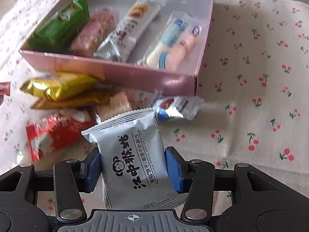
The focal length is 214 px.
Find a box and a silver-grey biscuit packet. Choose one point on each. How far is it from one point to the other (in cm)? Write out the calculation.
Box: pixel (110, 70), depth ≈ 23.1 cm
Silver-grey biscuit packet: pixel (134, 160), depth ≈ 12.3 cm
Gap across the image ≈ 7.3 cm
Depth gap = 23.1 - 12.3 = 10.8 cm
Distance = √(gap across the image² + depth gap²) = √(7.3² + 10.8²) = 13.0 cm
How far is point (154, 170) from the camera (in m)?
0.120
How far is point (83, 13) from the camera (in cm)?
28.8
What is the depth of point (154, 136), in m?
0.127
